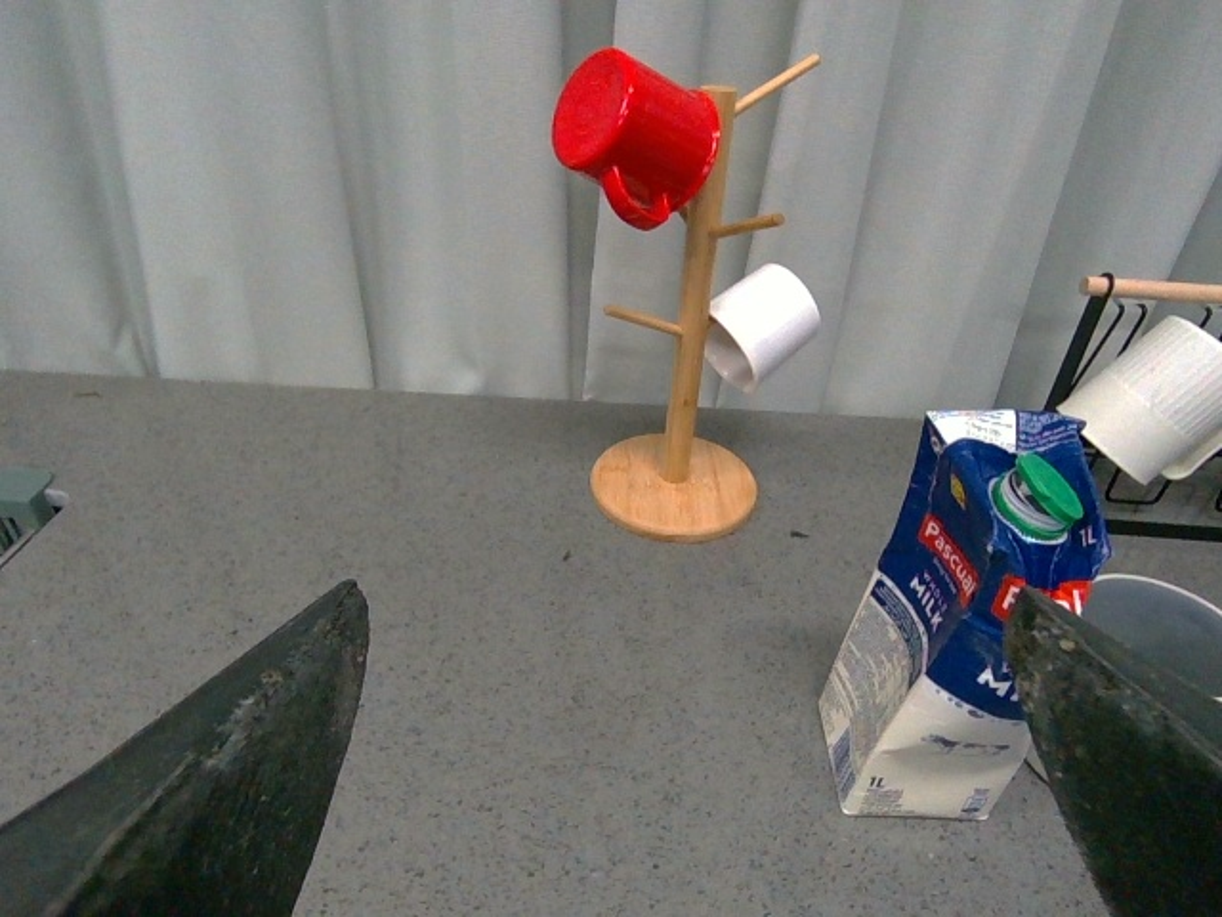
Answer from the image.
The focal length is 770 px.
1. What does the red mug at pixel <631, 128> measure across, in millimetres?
92 mm wide.
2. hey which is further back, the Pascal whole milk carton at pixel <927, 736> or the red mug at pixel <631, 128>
The red mug is further away.
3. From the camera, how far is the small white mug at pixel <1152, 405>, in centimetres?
That's 51.7 cm.
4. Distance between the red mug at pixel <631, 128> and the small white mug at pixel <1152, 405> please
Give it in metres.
Just about 0.403 m.
